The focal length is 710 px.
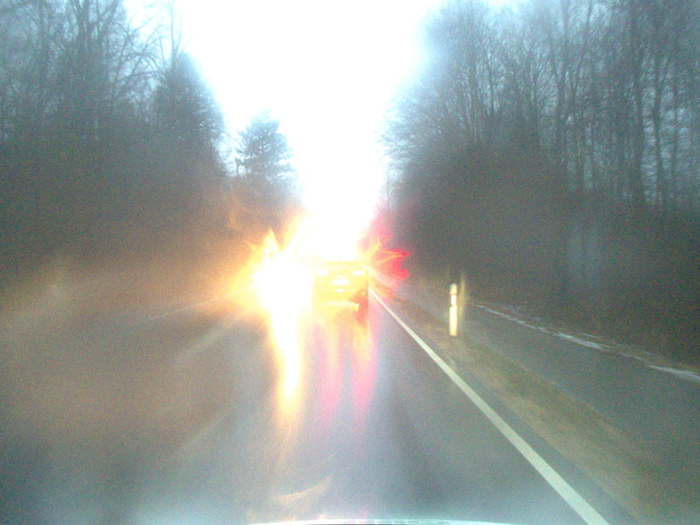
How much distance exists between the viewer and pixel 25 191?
2535 cm

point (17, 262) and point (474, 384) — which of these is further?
point (17, 262)

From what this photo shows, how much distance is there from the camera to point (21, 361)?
11.4 metres

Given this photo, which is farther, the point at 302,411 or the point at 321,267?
the point at 321,267

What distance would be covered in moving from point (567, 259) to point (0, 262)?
2165cm

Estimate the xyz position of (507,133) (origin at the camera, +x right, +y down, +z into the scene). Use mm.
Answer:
(7345, -5720, 32762)

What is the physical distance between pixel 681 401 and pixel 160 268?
5021 cm

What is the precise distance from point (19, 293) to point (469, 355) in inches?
903

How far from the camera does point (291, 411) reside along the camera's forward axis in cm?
731

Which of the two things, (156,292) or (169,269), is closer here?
(156,292)

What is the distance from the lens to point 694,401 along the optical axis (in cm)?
822

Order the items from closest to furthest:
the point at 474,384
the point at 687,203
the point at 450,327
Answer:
the point at 474,384
the point at 450,327
the point at 687,203

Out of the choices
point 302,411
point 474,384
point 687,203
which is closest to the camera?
point 302,411

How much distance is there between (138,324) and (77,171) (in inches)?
867

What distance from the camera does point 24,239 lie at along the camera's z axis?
89.1ft

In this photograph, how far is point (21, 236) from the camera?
2708 cm

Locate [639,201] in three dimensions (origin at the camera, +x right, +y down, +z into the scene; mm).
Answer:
(8777, -1779, 21317)

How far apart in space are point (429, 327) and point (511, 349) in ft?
13.9

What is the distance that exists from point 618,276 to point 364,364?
9794mm

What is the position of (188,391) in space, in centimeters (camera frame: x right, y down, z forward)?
(-183, 140, 804)

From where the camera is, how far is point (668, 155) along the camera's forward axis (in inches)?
792

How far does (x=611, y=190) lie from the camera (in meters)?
29.1

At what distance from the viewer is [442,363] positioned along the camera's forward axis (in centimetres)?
1067
